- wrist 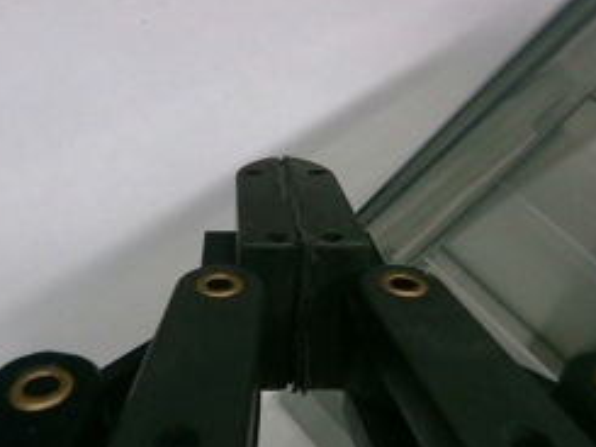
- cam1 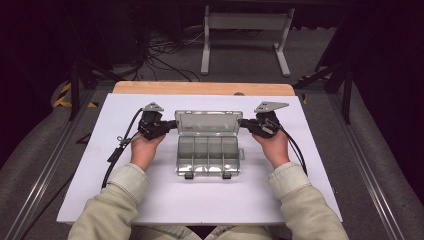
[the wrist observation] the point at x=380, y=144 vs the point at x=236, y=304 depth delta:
0.17 m
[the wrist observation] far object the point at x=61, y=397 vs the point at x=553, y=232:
The point at x=553, y=232
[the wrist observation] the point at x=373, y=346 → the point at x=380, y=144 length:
0.18 m
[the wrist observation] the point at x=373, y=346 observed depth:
0.07 m
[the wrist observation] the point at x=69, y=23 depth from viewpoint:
0.23 m
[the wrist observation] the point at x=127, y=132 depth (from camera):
0.21 m
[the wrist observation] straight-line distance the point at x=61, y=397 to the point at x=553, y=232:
0.17 m
